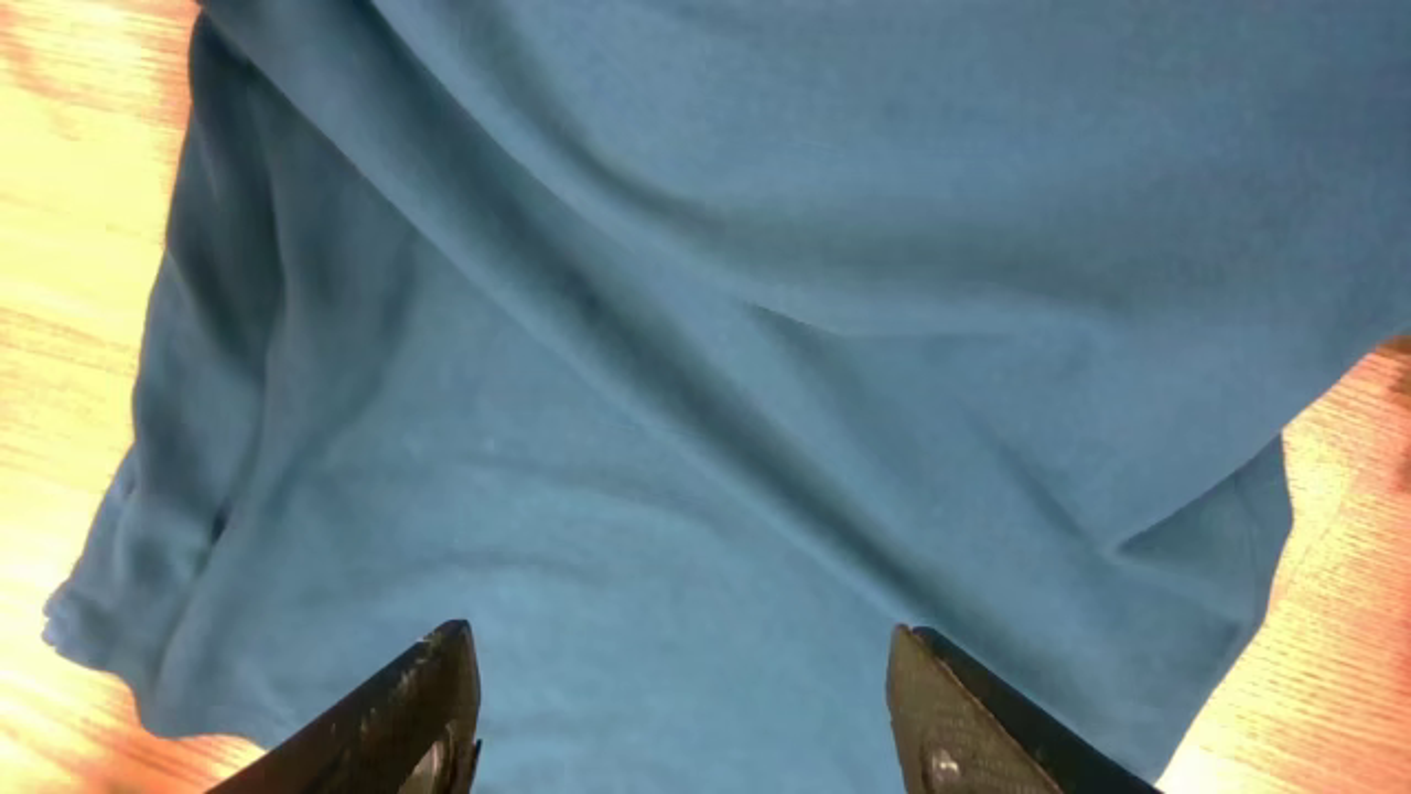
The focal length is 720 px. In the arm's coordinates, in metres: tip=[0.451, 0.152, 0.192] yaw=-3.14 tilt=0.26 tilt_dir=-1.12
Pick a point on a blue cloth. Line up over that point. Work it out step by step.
Blue cloth: pixel (733, 331)
Where the gripper would land: (759, 388)
Offset right in the image ≈ -0.011 m
Offset up in the image ≈ 0.023 m
Image right, in the arm's axes = (cos(yaw), sin(yaw)) = (cos(-3.14), sin(-3.14)) = (-1.000, -0.002)
Image up, in the arm's axes = (-sin(yaw), cos(yaw)) = (0.002, -1.000)
Move = offset right × image right + offset up × image up = -0.011 × (-1.000, -0.002) + 0.023 × (0.002, -1.000) = (0.011, -0.023) m
Target = tip + move = (0.451, 0.152) + (0.011, -0.023) = (0.462, 0.129) m
Distance to move = √(0.011² + (-0.023)²) = 0.025 m
Lined up to begin with (within 0.02 m)? 0.025 ≥ 0.02, so no
